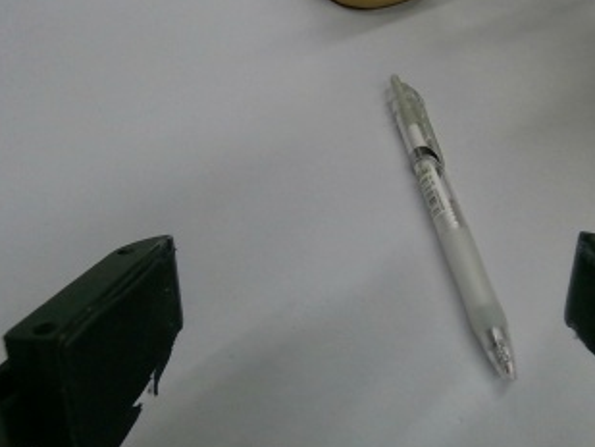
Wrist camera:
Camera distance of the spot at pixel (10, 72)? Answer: around 20.1 centimetres
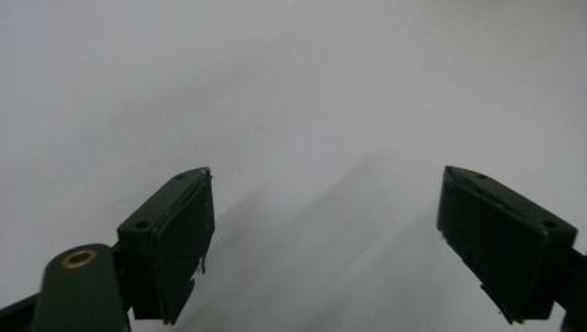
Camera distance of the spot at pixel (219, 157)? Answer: around 13.3 centimetres
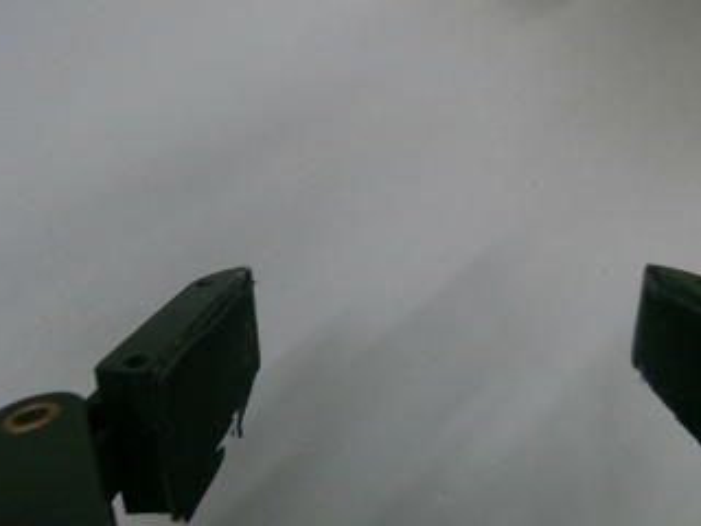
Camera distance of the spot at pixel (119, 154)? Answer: around 15.8 centimetres
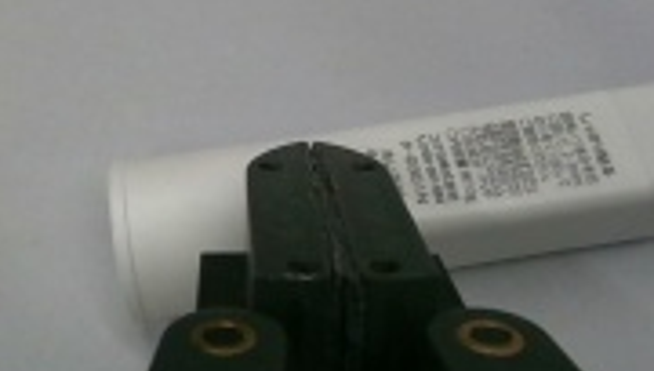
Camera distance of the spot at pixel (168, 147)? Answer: around 13.6 centimetres
